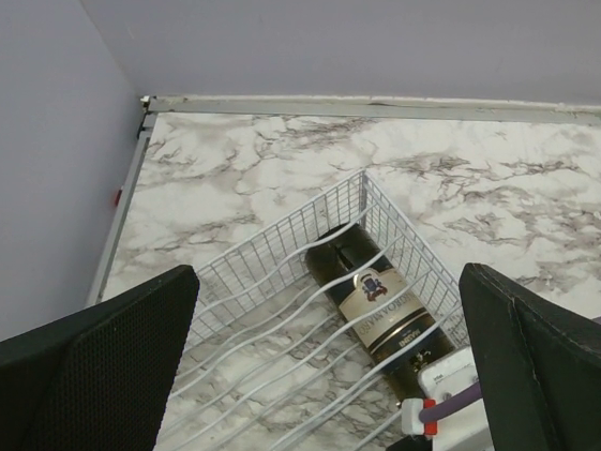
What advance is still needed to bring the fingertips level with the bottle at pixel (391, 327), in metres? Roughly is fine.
approx. 0.12 m
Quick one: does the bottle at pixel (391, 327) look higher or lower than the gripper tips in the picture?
lower
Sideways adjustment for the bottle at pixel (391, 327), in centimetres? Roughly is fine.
right by 5 cm
